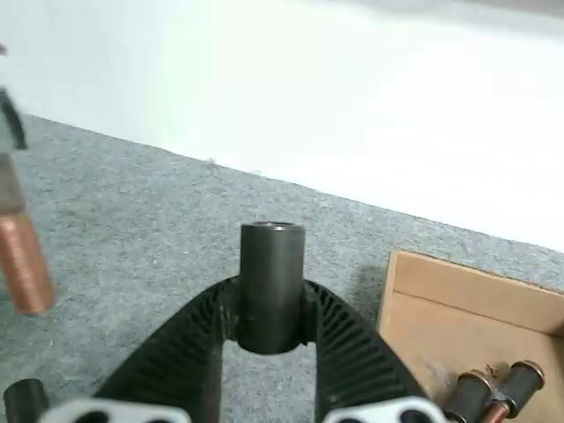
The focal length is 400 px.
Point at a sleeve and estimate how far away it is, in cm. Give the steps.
Pixel: (271, 282)
Endpoints: (268, 354), (272, 222)
Apparent span = √((272 − 268)² + (354 − 222)²) = 132 px
Actual span ≈ 3.8 cm
Distance from the camera = focal length × actual span / apparent span = 400 × 3.8 / 132 = 11.5 cm
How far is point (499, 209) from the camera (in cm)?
43.7
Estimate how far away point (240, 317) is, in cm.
11.8
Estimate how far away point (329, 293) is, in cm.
11.9
